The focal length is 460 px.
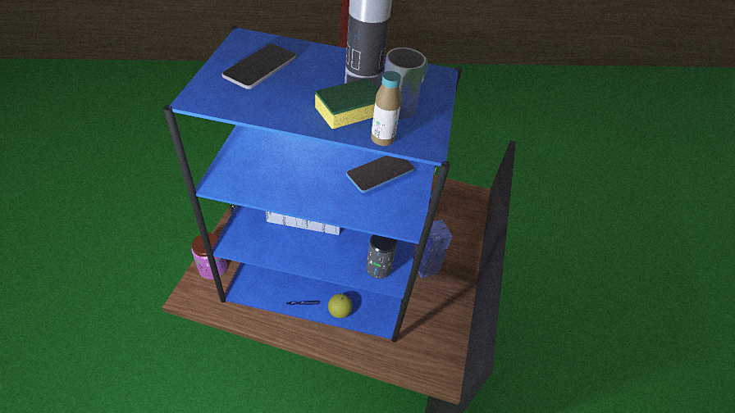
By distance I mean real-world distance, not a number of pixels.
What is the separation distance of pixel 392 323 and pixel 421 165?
0.502 m

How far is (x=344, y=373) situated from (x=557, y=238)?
56.95 inches

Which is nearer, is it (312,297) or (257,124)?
(257,124)

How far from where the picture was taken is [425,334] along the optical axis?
1358 mm

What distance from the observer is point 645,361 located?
7.122 feet

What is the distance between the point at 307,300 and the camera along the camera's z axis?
1390 mm

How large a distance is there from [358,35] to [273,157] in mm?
398

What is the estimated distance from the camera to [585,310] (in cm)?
232.6

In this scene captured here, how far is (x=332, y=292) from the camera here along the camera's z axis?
1.414 m

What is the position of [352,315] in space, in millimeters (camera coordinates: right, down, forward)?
(-45, 325, 1369)

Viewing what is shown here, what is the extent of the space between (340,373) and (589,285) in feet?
4.570

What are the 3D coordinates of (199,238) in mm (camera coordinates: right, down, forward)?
(-492, 95, 1352)

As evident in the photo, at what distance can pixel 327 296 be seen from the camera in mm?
1405

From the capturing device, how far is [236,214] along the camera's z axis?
1.290 meters

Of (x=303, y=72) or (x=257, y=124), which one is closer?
(x=257, y=124)

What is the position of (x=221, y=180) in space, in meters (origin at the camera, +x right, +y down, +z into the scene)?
(-0.333, -0.059, 1.055)

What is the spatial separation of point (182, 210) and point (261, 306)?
1.385 m

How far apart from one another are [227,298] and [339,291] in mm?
333

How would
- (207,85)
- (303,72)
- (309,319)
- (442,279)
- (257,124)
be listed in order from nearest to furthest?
(257,124) < (207,85) < (303,72) < (309,319) < (442,279)

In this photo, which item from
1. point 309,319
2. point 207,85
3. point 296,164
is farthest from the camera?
point 309,319

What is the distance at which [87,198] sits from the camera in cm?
252.2

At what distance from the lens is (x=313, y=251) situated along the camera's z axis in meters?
1.228
